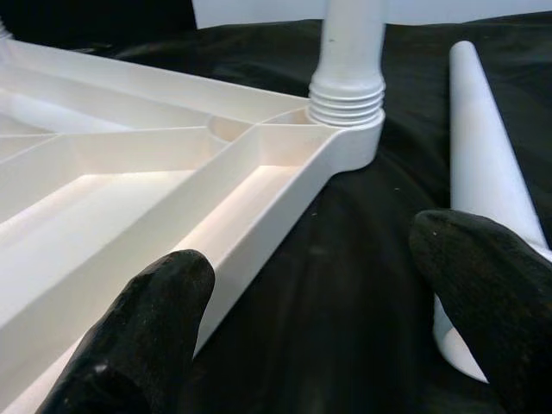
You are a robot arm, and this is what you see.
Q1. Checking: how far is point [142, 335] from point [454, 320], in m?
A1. 0.069 m

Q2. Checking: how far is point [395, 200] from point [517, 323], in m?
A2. 0.148 m

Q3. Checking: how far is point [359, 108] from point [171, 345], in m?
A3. 0.174 m

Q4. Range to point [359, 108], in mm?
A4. 206 mm

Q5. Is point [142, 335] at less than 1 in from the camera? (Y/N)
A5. N

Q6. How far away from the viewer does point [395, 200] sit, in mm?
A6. 206 mm

